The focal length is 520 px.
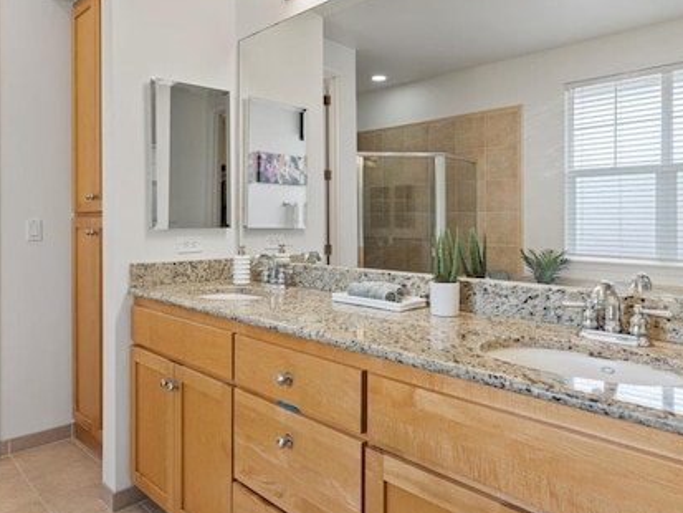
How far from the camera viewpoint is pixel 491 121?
1.59 meters

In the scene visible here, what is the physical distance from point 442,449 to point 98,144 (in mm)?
2136

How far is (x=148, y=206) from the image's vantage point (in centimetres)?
211

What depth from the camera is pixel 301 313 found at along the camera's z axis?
1545 mm

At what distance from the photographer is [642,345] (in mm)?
1221

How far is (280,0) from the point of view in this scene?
2.17m

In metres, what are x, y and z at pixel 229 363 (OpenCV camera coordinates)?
(-0.34, 0.32, 1.57)

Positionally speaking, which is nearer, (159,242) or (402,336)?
(402,336)

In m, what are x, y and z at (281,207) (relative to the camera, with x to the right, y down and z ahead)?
(-0.27, -0.22, 2.33)

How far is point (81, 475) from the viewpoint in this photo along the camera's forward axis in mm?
2364

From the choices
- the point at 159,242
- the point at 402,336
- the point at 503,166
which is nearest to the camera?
the point at 402,336

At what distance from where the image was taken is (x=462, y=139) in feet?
5.46

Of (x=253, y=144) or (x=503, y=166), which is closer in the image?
(x=503, y=166)

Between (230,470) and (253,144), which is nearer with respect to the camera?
(230,470)

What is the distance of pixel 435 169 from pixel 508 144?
0.86 feet

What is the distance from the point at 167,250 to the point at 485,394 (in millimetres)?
1609

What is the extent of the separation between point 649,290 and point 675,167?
0.30 metres

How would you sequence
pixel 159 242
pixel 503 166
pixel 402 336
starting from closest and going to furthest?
pixel 402 336, pixel 503 166, pixel 159 242

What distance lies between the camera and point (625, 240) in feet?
4.56

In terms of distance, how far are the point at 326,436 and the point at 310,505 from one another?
0.20m

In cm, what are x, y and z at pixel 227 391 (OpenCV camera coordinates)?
(-35, 40, 158)

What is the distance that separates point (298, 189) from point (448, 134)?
2.52ft

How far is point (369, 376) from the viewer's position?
1180 millimetres
